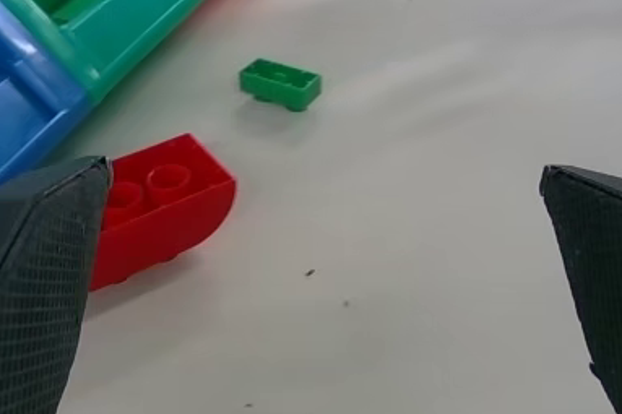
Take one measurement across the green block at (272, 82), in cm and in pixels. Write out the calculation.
True size ≈ 3.3 cm
Opposite edges: (241, 74), (318, 95)
Apparent size = √((318 − 241)² + (95 − 74)²) = 80 px
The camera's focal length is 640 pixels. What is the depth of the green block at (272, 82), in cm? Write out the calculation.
Distance = focal length × true size / apparent size = 640 × 3.3 / 80 = 26.4 cm
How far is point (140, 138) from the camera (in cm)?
25.2
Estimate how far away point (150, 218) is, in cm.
17.8
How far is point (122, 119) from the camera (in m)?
0.264
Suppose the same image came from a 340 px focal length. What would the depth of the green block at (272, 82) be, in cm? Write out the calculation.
Distance = focal length × true size / apparent size = 340 × 3.3 / 80 = 14.0 cm
